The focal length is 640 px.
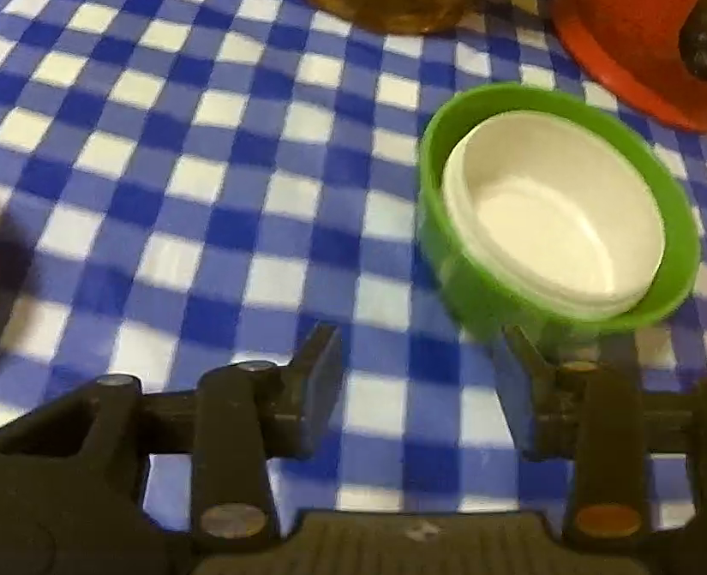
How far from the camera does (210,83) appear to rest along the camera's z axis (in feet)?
1.235

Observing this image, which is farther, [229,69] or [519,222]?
[229,69]

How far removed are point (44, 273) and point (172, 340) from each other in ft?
0.239

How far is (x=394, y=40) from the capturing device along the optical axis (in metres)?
0.439

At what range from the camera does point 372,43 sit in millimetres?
432

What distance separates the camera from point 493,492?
27.9 centimetres

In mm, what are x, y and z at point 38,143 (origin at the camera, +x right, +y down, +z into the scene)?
(-178, -73, 322)

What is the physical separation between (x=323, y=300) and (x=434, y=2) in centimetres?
24.0

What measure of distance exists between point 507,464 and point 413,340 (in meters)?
0.076

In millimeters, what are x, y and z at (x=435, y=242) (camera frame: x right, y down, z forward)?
(36, -20, 280)

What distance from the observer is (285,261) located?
1.059 ft

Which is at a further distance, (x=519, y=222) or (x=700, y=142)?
(x=700, y=142)

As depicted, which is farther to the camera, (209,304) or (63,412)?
(209,304)

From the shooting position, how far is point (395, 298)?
32.6cm

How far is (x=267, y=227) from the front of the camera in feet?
1.088

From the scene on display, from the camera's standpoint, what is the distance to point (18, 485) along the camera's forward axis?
6.7 cm

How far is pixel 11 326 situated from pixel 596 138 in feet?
1.023
